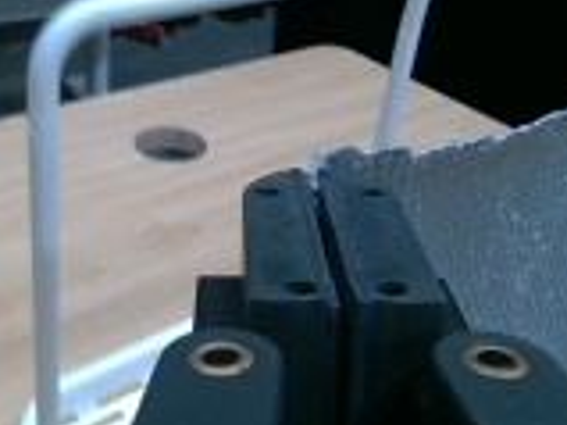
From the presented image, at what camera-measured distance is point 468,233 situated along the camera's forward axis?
16.9 centimetres

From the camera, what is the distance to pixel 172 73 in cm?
219.1

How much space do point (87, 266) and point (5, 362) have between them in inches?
3.06

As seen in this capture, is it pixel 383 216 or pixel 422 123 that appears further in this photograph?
pixel 422 123

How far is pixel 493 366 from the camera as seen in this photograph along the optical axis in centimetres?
7.3

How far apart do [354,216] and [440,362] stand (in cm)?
2.9

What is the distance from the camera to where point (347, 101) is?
24.29 inches

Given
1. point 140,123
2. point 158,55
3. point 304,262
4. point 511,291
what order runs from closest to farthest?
point 304,262
point 511,291
point 140,123
point 158,55

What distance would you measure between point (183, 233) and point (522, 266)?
28.1 centimetres

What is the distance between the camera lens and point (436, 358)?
7.3 cm

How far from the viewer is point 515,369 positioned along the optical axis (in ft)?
0.24

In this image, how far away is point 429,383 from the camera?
74 mm

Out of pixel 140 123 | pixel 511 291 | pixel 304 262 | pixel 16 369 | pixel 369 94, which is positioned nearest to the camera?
pixel 304 262

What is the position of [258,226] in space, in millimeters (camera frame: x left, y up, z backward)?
(3, -2, -95)

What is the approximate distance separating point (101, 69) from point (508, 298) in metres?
1.77

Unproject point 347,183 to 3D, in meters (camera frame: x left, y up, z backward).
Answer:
(-0.009, 0.004, -0.112)

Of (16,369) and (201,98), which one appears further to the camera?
(201,98)

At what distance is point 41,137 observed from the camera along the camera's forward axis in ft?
0.64

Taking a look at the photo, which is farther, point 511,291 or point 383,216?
point 511,291

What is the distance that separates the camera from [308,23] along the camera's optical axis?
154.0 cm

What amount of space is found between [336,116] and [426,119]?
0.07 meters

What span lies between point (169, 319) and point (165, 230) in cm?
7.6

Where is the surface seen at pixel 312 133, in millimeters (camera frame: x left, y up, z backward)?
(-20, 57, -565)
